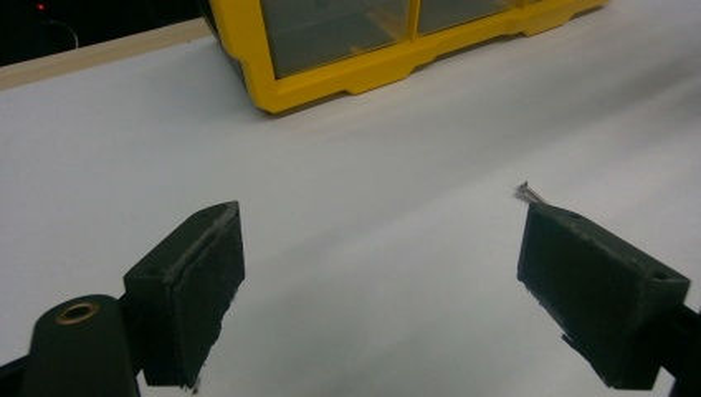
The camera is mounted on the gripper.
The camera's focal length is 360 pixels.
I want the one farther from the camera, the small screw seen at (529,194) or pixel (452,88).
pixel (452,88)
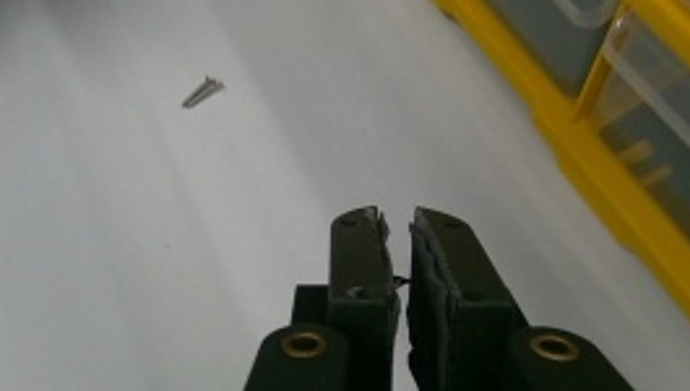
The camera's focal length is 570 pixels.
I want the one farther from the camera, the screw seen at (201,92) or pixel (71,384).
screw seen at (201,92)
